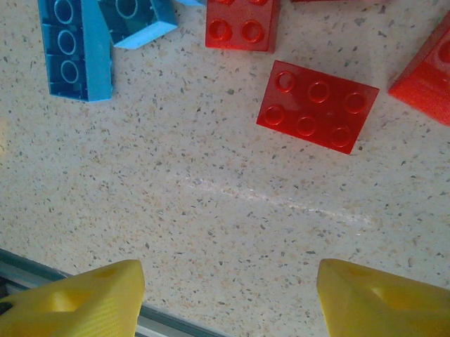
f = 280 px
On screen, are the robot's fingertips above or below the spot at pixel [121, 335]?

above

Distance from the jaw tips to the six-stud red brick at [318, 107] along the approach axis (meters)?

0.057 meters

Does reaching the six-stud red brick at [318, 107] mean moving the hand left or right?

right

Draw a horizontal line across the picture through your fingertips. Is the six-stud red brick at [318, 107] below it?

no

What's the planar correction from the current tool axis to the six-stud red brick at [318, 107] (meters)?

0.040 meters to the right, 0.043 meters up

